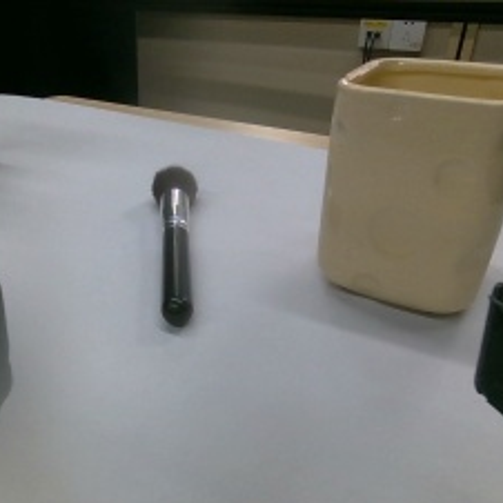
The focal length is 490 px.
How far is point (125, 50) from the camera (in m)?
1.400
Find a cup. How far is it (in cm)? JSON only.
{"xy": [435, 116], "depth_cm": 19.5}
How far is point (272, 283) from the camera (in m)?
0.276
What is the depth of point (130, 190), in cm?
39.2
